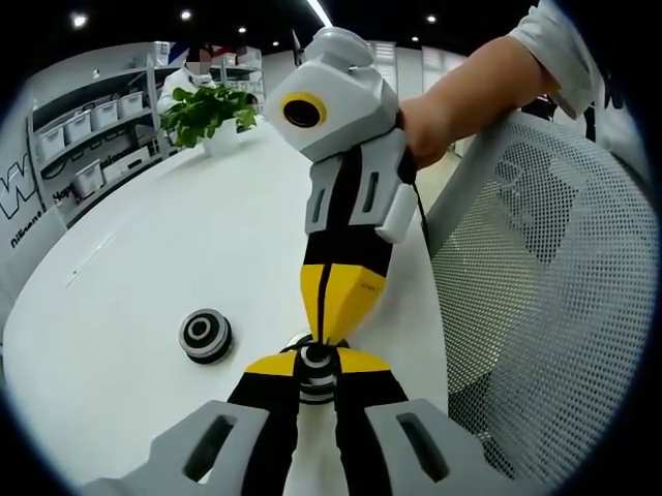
Which object has the greater depth, the point at (138, 292) or the point at (350, 331)? Reply in plain English.
That's the point at (138, 292).
Find the depth of the point at (283, 238). Reply in plain English.
The camera is 247 mm from the point at (283, 238).
is the small silver metal wheel located at (318, 381) further away than 190 mm from cam
No.
Give me the depth of the point at (222, 81). Reply in plain English.
It's roughly 2338 mm from the lens.
Measure the straight-line distance from the point at (425, 310) to the small silver metal wheel located at (318, 381). Reply in plain English.
Estimated: 104 mm.
What's the camera depth reading for the point at (414, 235)? Reply in plain English.
About 244 mm from the camera.
